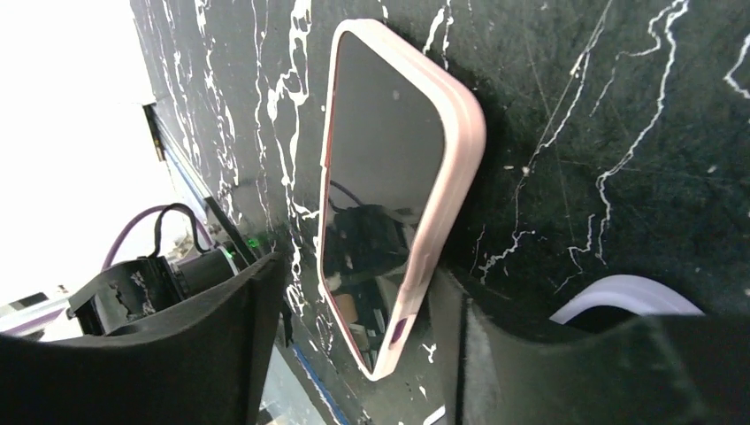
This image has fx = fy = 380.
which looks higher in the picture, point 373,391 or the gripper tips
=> the gripper tips
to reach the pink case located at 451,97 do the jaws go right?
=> yep
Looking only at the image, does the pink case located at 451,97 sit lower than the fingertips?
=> nope
